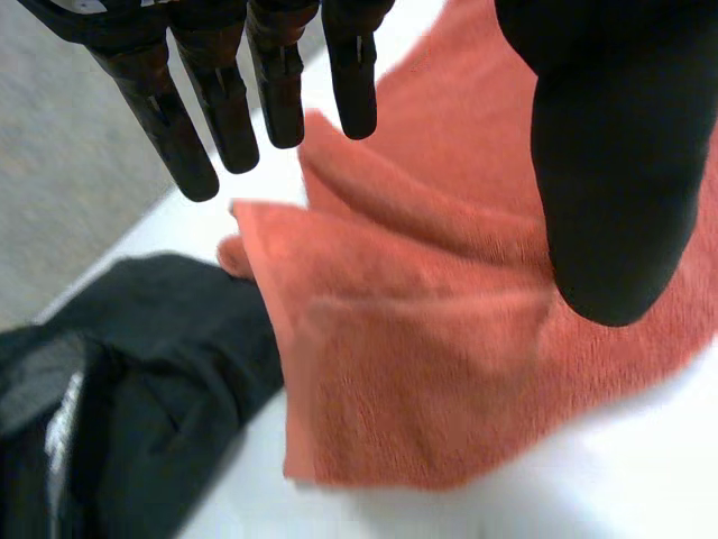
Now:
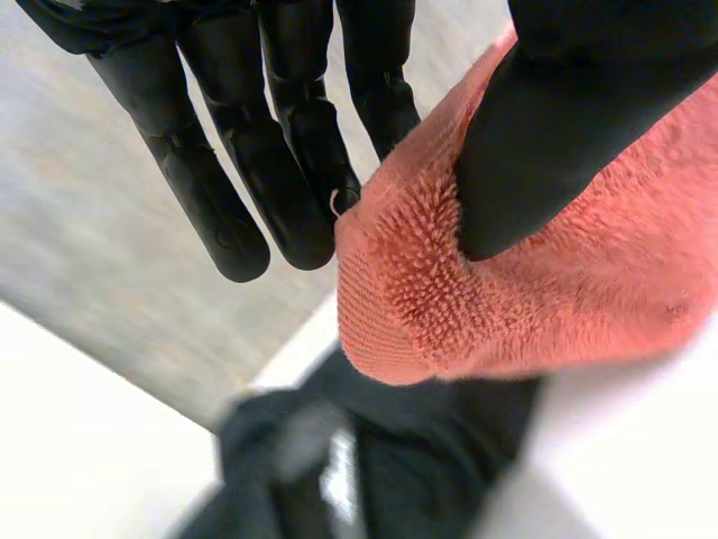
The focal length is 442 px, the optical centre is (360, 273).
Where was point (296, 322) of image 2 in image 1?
[88, 255]
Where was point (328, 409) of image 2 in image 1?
[72, 343]
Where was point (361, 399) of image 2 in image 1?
[128, 331]
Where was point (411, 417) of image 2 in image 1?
[168, 345]
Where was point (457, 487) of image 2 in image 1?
[206, 421]
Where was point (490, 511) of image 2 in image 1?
[243, 443]
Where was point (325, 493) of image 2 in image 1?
[48, 443]
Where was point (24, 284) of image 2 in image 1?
out of view
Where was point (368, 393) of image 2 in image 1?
[139, 325]
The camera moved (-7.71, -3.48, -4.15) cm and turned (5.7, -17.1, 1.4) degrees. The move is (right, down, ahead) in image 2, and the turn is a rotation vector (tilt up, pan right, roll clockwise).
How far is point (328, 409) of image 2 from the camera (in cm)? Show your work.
In image 1: (72, 343)
Lens distortion: small
With the camera's turn undone = (72, 343) rotated by (-5.7, 17.1, -1.4) degrees = (232, 382)
Disparity in x = 232 − 328 = -96 px
Pixels from centre = 232 − 360 = -128 px
Depth = (focal length × move right − pixels from centre × move ahead) / disparity = (442 × (-7.71) − (-128) × (-4.15)) / (-96) = (-3407.82 − 531.2) / (-96) = -3939.02 / (-96) = 41.0 cm
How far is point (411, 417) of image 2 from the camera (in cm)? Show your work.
In image 1: (168, 345)
Lens distortion: small
With the camera's turn undone = (168, 345) rotated by (-5.7, 17.1, -1.4) degrees = (311, 387)
Disparity in x = 311 − 411 = -100 px
Pixels from centre = 311 − 360 = -49 px
Depth = (focal length × move right − pixels from centre × move ahead) / disparity = (442 × (-7.71) − (-49) × (-4.15)) / (-100) = (-3407.82 − 203.35) / (-100) = -3611.17 / (-100) = 36.1 cm
